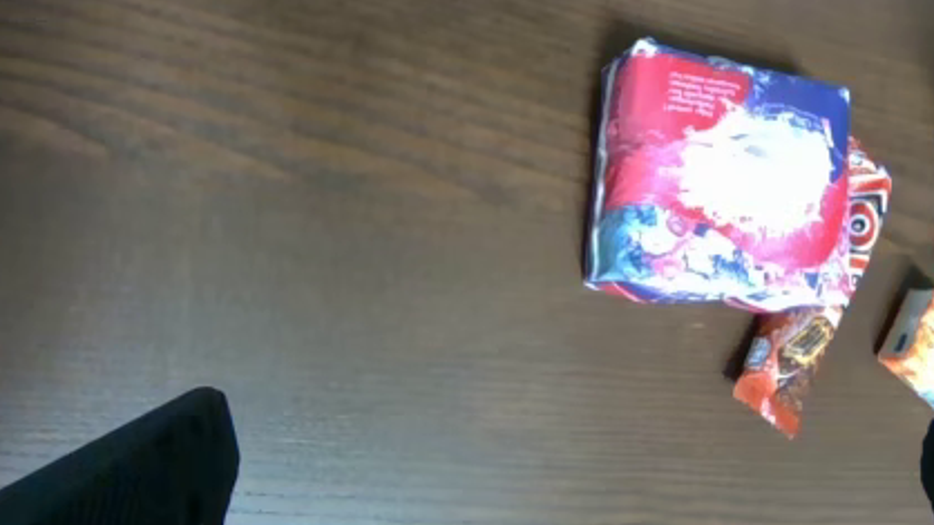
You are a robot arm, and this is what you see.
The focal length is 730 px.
To bring the tool in line with the red snack packet @ x=796, y=331, nudge it right.
The remaining forward travel before the fingers are even with the red snack packet @ x=796, y=331 is 9.5in.
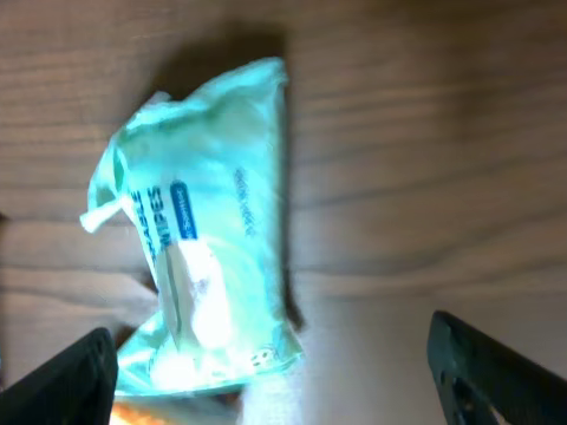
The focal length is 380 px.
To bring the tool in line with the teal packet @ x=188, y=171, nudge it left.
The remaining forward travel before the fingers are even with the teal packet is 1.3in.
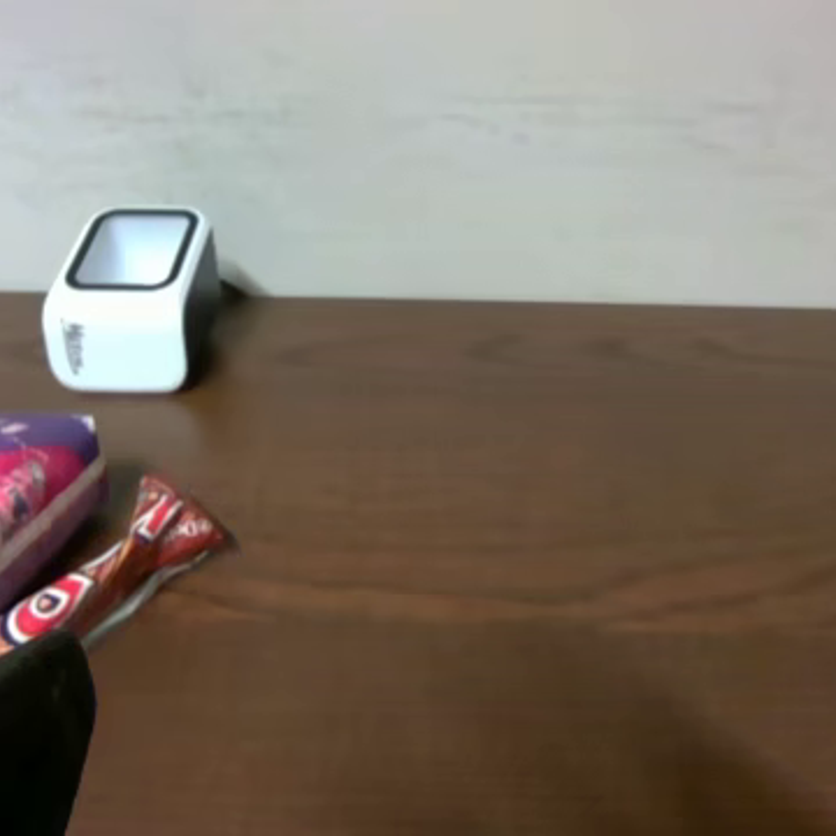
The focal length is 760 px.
To bring the tool in line with the red snack packet @ x=91, y=600, nudge it left.
The remaining forward travel before the fingers are even with the red snack packet @ x=91, y=600 is 6.6in.
